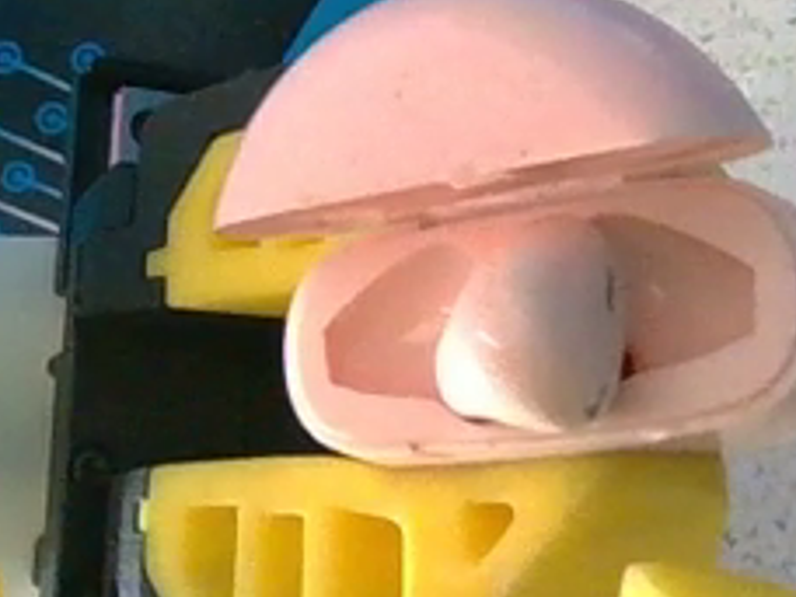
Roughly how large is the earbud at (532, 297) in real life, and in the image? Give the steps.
Actual span ≈ 1.6 cm
Edges: (532, 221), (532, 427)
Apparent span = 427 − 221 = 206 px
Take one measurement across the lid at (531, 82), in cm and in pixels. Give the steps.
Actual span ≈ 3.8 cm
Edges: (244, 132), (702, 54)
Apparent span = √((702 − 244)² + (132 − 54)²) = 465 px
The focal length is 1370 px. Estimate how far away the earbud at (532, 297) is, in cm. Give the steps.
Depth = focal length × actual span ÷ apparent span = 1370 × 1.6 ÷ 206 = 10.6 cm
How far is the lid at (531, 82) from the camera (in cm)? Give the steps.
Depth = focal length × actual span ÷ apparent span = 1370 × 3.8 ÷ 465 = 11.2 cm
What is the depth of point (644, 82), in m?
0.100
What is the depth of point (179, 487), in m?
0.148
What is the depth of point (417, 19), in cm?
10.6
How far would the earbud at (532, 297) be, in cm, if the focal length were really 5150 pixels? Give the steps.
Depth = focal length × actual span ÷ apparent span = 5150 × 1.6 ÷ 206 = 40.0 cm
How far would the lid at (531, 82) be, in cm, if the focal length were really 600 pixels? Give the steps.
Depth = focal length × actual span ÷ apparent span = 600 × 3.8 ÷ 465 = 4.9 cm
